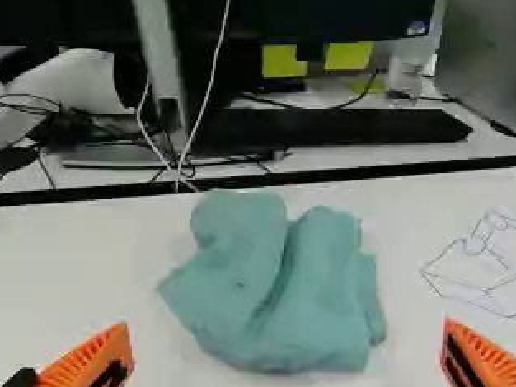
> In the actual world, the laptop @ x=513, y=22 is how far from the green cloth towel @ x=276, y=297, in cm?
60 cm
> Tell me how wide the green cloth towel is. In cm, please.
20 cm
> For this photo, is the green cloth towel or the laptop closer to the camera?
The green cloth towel
> Estimate the camera's range to the black keyboard @ x=234, y=129. In cm, please.
60 cm
